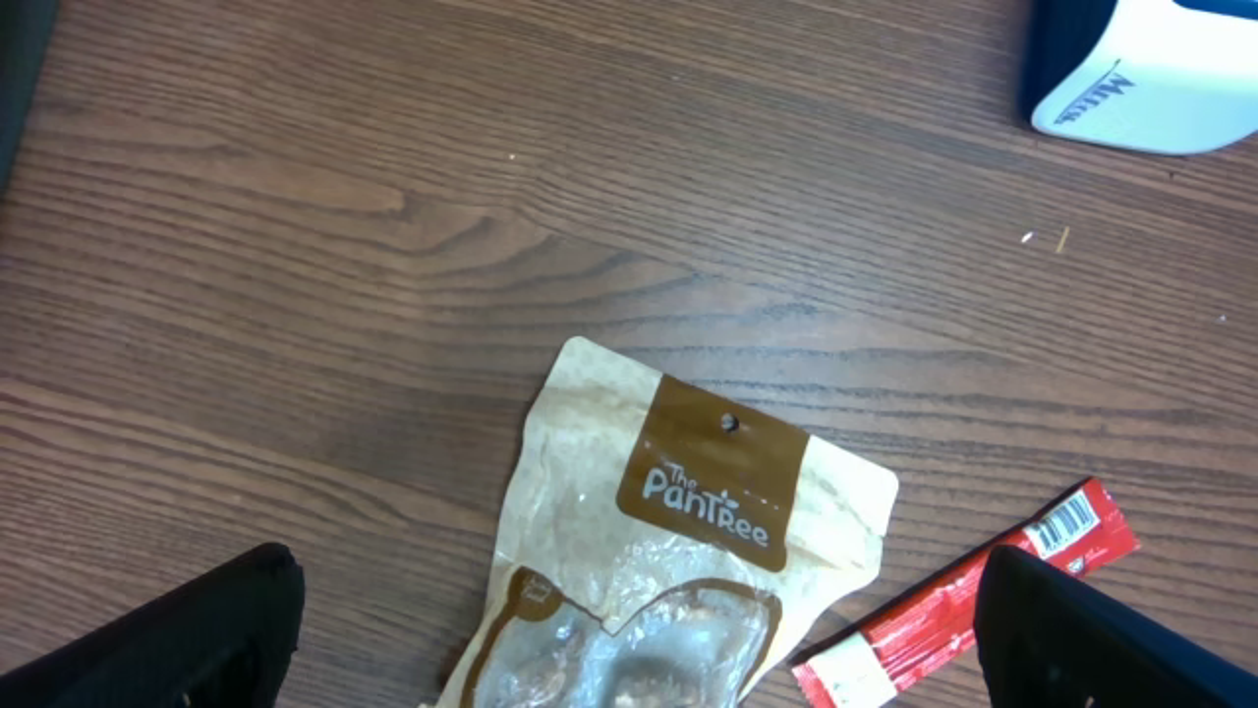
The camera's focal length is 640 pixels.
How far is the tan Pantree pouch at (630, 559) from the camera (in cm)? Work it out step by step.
Physical size ~ 13.6 cm
Opposite edges: (500, 519), (815, 617)
Apparent size = sqrt((815 - 500)**2 + (617 - 519)**2) = 330 px
Distance from the camera = focal length * physical size / apparent size = 640 * 13.6 / 330 = 26.4 cm
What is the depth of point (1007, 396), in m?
0.285
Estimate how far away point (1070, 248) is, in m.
0.291
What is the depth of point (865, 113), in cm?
29.4
